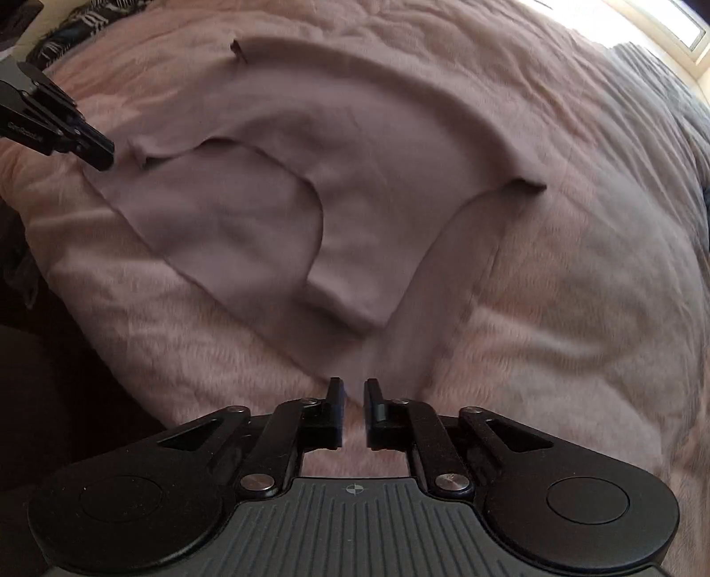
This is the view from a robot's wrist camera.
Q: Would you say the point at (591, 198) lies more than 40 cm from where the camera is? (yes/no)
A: no
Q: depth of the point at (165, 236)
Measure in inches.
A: 7.8 in from the camera.
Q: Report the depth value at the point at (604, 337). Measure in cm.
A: That's 20.2 cm.
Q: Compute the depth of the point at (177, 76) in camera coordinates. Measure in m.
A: 0.263 m or so.
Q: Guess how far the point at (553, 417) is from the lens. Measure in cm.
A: I'd estimate 18.4 cm.
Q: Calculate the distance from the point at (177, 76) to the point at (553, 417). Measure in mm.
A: roughly 477 mm
